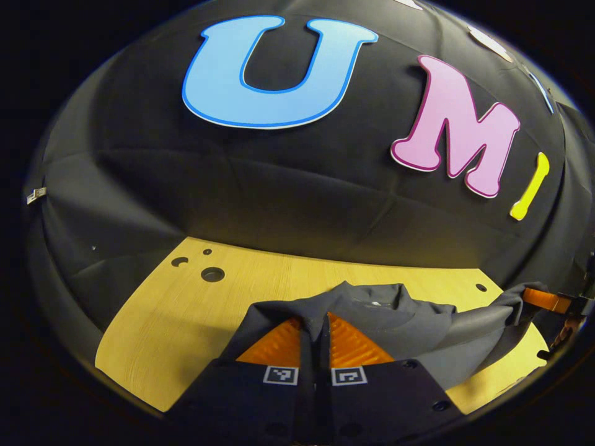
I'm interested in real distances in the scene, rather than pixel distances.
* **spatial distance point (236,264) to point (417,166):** 0.48 m
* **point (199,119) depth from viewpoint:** 0.29 m
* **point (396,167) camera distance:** 0.33 m
